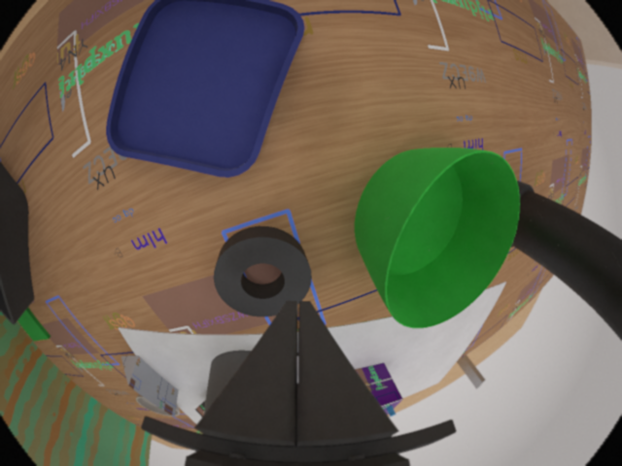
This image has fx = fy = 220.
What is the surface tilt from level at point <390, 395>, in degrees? 90
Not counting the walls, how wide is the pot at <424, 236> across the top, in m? 0.133
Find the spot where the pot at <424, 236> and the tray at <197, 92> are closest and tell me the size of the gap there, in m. 0.077
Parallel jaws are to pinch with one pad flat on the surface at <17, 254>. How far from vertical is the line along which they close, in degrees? 90
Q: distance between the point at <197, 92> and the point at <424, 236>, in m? 0.215
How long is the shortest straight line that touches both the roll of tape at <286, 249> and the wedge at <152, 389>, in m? 0.177
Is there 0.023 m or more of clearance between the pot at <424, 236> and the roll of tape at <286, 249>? Yes.
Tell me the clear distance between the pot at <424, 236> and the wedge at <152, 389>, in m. 0.279
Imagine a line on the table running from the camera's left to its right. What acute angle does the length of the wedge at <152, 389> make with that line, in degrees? 78
